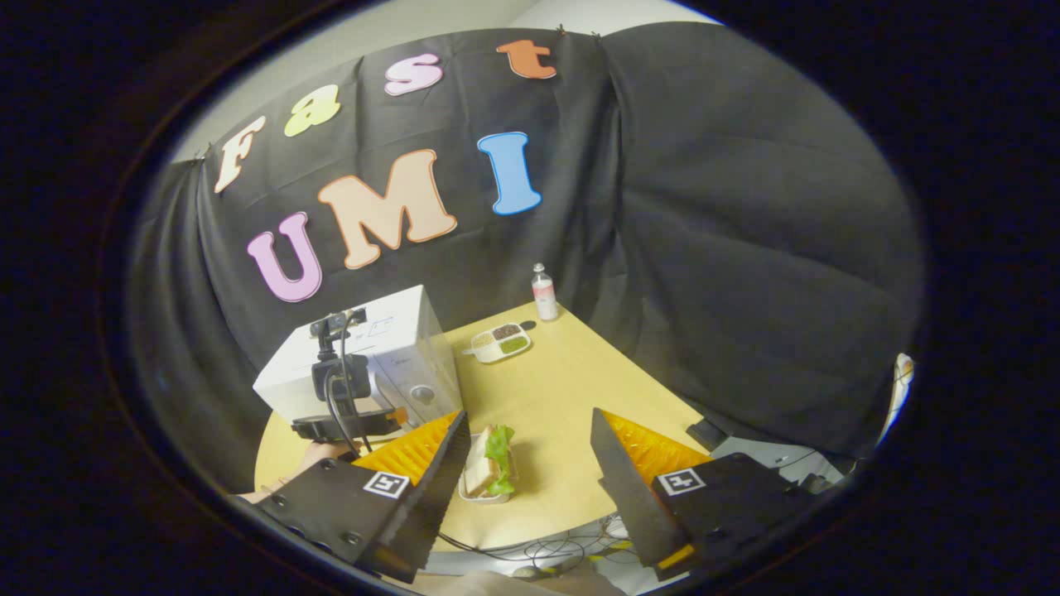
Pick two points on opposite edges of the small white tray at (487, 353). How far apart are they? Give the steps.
Physical size: about 17.0 cm
Opposite edges: (470, 353), (526, 333)
Size in pixels = sqrt((526 - 470)^2 + (353 - 333)^2) = 59 px
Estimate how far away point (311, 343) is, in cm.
44.1
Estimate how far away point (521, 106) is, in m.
0.634
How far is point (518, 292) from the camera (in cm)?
90.9
